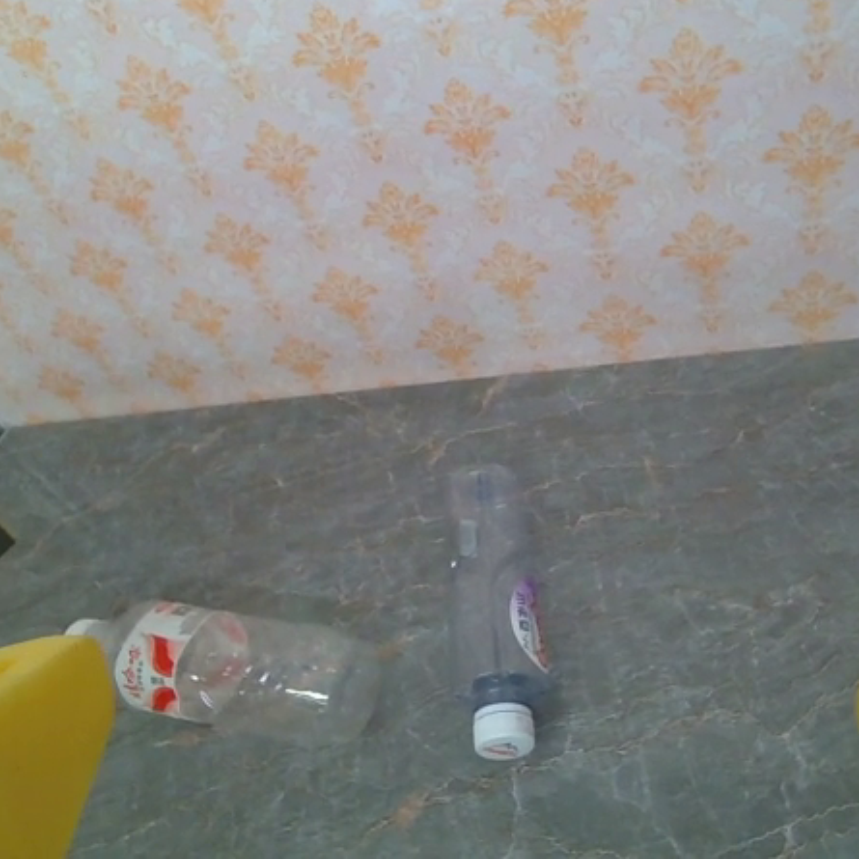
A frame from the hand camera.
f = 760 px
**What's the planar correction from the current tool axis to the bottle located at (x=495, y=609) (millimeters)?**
right by 7, then down by 228

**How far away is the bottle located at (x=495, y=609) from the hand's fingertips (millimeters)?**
348

